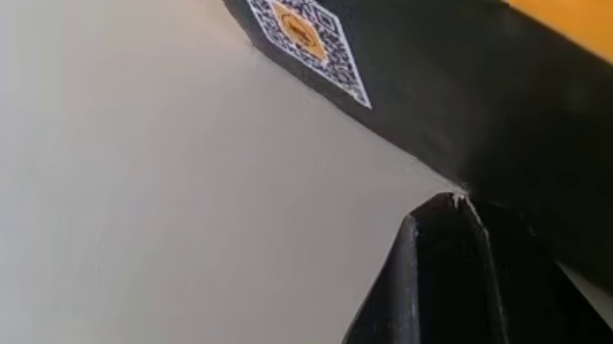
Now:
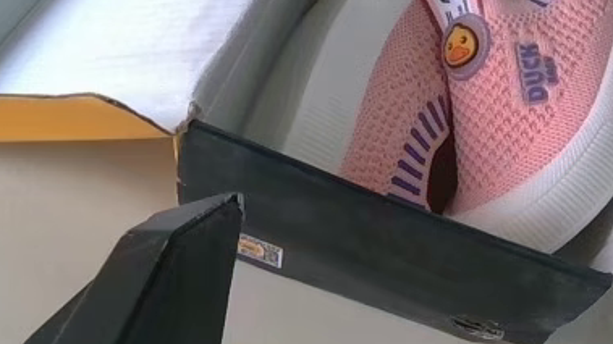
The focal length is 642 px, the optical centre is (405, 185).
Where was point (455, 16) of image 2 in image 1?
out of view
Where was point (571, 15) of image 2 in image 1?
out of view
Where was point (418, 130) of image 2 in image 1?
out of view
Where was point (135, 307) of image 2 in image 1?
on the gripper
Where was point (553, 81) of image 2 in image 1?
out of view
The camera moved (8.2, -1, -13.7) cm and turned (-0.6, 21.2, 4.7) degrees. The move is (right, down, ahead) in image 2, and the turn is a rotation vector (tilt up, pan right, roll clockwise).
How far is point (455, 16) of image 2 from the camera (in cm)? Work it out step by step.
Match in image 1: out of view, so can't triangulate
Estimated depth ≈ 22.4 cm
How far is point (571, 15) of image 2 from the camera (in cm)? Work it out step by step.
Match in image 1: out of view, so can't triangulate
Estimated depth ≈ 21.9 cm
